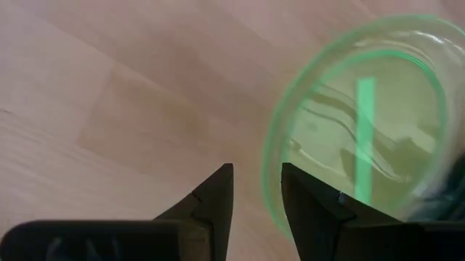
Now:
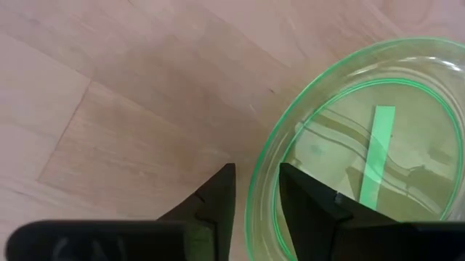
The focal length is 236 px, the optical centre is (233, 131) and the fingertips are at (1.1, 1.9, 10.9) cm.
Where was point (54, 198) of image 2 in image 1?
[90, 159]
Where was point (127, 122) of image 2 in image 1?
[146, 98]
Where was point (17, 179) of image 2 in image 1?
[61, 143]
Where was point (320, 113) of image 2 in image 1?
[315, 90]
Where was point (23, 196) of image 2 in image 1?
[68, 158]
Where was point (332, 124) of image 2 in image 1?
[327, 100]
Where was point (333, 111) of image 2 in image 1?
[327, 86]
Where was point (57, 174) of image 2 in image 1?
[91, 140]
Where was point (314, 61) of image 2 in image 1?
[305, 45]
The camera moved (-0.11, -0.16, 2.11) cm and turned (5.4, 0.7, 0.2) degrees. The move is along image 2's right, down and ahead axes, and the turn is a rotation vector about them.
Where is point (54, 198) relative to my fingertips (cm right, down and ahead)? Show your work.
Same point in image 1: (90, 159)
Lens distortion: small
Without the rotation = (90, 159) rotated by (-5.4, -0.7, -0.2) degrees = (84, 183)
Shift in x = 84 - 54 = 30 px
Pixels from centre = 84 - 233 = -149 px
Depth = (focal length * move right - pixels from centre * move ahead) / shift = (236 * (-0.11) - (-149) * 2.11) / 30 = (-25.96 - (-314.39)) / 30 = 288.43 / 30 = 9.6 cm
Right of the camera = (x - centre x) * depth / focal length = (54 - 233) * 9.6 / 236 = -7.3 cm
Down from the camera = (y - centre y) * depth / focal length = (198 - 131) * 9.6 / 236 = 2.7 cm
Offset = (right, down, depth) - fingertips = (-7.3, 2.7, 9.6) - (1.1, 1.9, 10.9) = (-8.4, 0.8, -1.3) cm
Is that point where the fingertips would close? no
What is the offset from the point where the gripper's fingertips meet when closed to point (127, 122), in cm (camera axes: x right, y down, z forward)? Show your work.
Same point in image 1: (146, 98)
Lens distortion: small
Without the rotation = (146, 98) rotated by (-5.4, -0.7, -0.2) degrees = (143, 121)
Shift in x = 143 - 127 = 16 px
Pixels from centre = 143 - 233 = -90 px
Depth = (focal length * move right - pixels from centre * move ahead) / shift = (236 * (-0.11) - (-90) * 2.11) / 16 = (-25.96 - (-189.9)) / 16 = 163.94 / 16 = 10.2 cm
Right of the camera = (x - centre x) * depth / focal length = (127 - 233) * 10.2 / 236 = -4.6 cm
Down from the camera = (y - centre y) * depth / focal length = (122 - 131) * 10.2 / 236 = -0.4 cm
Offset = (right, down, depth) - fingertips = (-4.6, -0.4, 10.2) - (1.1, 1.9, 10.9) = (-5.7, -2.3, -0.7) cm
Is that point where the fingertips would close? no
